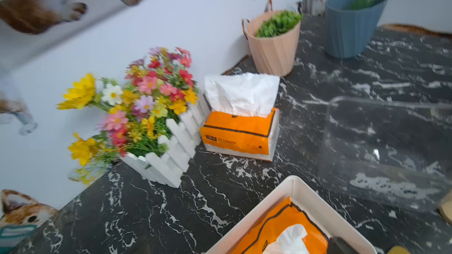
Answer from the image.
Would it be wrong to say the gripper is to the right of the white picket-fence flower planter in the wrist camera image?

no

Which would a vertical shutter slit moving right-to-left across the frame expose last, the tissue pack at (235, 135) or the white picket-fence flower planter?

the white picket-fence flower planter

